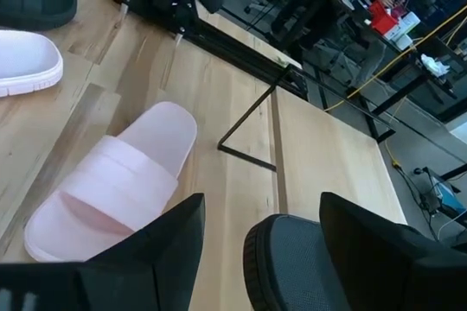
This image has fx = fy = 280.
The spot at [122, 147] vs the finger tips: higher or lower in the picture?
higher
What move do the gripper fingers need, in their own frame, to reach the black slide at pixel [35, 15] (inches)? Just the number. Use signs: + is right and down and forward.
[-11.1, -4.0, +12.3]
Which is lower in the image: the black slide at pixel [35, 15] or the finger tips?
the finger tips
